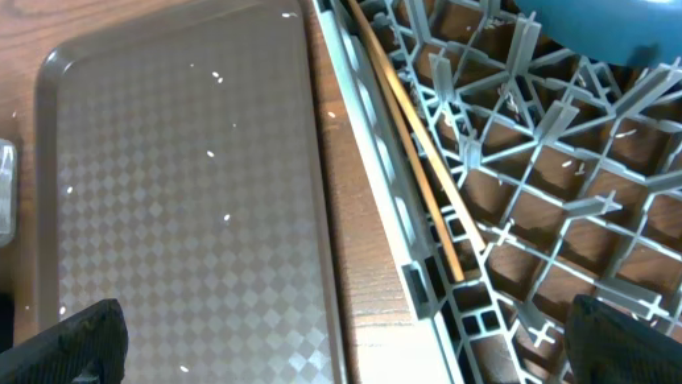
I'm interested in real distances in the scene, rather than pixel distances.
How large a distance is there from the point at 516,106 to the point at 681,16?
10.9 centimetres

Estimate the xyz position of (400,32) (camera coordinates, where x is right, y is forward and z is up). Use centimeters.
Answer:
(4.7, 32.9, 12.5)

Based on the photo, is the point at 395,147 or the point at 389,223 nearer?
the point at 389,223

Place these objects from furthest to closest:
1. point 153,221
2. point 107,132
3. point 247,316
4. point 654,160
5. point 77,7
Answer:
point 77,7, point 107,132, point 153,221, point 247,316, point 654,160

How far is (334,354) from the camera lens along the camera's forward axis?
33.2 cm

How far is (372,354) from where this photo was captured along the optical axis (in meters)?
0.327

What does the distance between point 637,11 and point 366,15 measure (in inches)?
7.59

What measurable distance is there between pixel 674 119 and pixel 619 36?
0.086 meters

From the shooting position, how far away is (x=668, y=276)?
0.892ft

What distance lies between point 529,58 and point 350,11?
0.142 m

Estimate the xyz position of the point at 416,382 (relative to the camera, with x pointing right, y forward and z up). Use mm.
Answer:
(55, 316, -139)

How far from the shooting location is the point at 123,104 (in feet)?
1.378

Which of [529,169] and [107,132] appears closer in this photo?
[529,169]

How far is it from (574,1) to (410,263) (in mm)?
174

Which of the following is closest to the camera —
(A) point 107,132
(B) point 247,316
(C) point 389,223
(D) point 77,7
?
(C) point 389,223

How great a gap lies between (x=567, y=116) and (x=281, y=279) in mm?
240

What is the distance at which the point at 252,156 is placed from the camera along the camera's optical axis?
372 mm

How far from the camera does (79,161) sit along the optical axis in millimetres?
429

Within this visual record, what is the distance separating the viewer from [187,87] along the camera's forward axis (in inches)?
15.74

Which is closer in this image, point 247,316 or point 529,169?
point 529,169

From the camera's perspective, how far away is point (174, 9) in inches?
16.19

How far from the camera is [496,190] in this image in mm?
310

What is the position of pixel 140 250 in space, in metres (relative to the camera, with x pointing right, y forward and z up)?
(-0.183, 0.396, -0.053)
